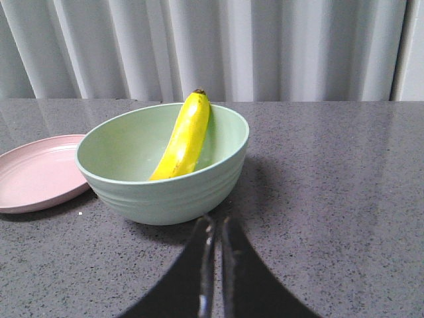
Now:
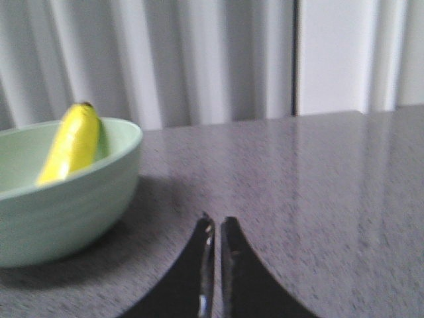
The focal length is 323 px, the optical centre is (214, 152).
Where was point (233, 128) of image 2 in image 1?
[325, 110]
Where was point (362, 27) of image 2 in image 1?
out of view
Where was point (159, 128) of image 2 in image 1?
[252, 101]
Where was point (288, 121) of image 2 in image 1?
[384, 107]
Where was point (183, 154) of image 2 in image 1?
[274, 134]
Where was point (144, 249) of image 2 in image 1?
[243, 225]
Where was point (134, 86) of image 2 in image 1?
[233, 58]
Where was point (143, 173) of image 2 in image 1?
hidden
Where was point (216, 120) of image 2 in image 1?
[307, 97]
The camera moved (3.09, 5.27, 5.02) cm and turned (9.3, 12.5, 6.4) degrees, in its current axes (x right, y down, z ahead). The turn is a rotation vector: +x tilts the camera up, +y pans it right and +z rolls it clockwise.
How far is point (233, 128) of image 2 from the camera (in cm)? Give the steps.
In image 1: (325, 110)
Lens distortion: small
With the camera's turn undone = (325, 110) rotated by (-9.3, -12.5, -6.4) degrees = (248, 156)
Disparity in y = 156 - 128 = 28 px
Pixels from centre = 156 - 152 = 4 px
Depth = (focal length × move down - pixels from centre × move ahead) / disparity = (323 × 5.27 - 4 × 5.02) / 28 = (1702.21 - 20.08) / 28 = 1682.13 / 28 = 60.1 cm
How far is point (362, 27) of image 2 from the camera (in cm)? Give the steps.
In image 1: out of view, so can't triangulate
Estimated depth ≈ 57.4 cm
